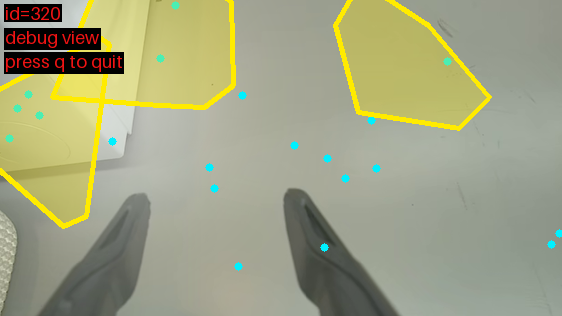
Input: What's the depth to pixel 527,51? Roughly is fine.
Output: Depth: 0.50m.
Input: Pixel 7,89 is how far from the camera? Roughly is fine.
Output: 0.29m or so.
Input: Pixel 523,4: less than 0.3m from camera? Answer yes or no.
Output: no
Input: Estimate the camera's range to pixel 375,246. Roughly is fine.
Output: Close to 0.38m.
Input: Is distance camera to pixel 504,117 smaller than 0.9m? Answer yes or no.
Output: yes
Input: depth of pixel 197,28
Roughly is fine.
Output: Maybe 0.58m.
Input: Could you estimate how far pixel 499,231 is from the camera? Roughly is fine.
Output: The camera is 0.39m from pixel 499,231.
